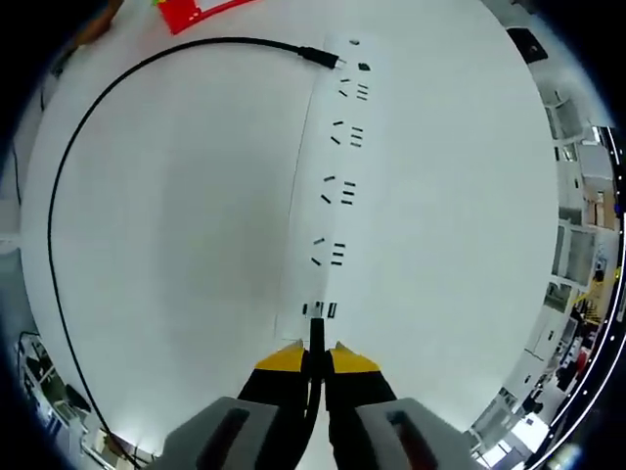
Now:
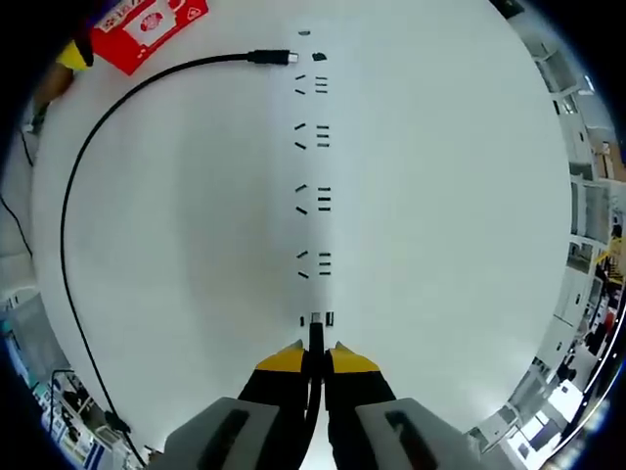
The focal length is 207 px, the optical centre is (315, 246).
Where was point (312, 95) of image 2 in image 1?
[353, 99]
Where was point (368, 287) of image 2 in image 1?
[372, 284]
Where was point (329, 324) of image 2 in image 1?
[330, 316]
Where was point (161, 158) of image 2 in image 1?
[193, 120]
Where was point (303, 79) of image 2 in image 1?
[347, 83]
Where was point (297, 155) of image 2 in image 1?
[331, 148]
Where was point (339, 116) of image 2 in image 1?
[374, 121]
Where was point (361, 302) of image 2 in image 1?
[363, 297]
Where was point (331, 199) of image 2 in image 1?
[354, 194]
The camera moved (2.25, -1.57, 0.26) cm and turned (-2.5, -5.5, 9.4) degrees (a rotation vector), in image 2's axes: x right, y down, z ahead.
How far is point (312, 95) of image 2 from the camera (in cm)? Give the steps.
Match in image 1: (353, 99)
Lens distortion: too large to triangulate
Depth by eye ≈ 11.2 cm
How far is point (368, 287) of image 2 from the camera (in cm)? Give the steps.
Match in image 1: (372, 284)
Lens distortion: small
With the camera's turn undone = (372, 284) rotated by (2.5, 5.5, -9.4) degrees = (398, 264)
Parallax in x = 398 - 368 = 30 px
Pixels from centre = 398 - 315 = 83 px
Depth = (focal length * move right - pixels from centre * move ahead) / parallax = (207 * 2.25 - 83 * 0.26) / 30 = (465.75 - 21.58) / 30 = 444.17 / 30 = 14.8 cm
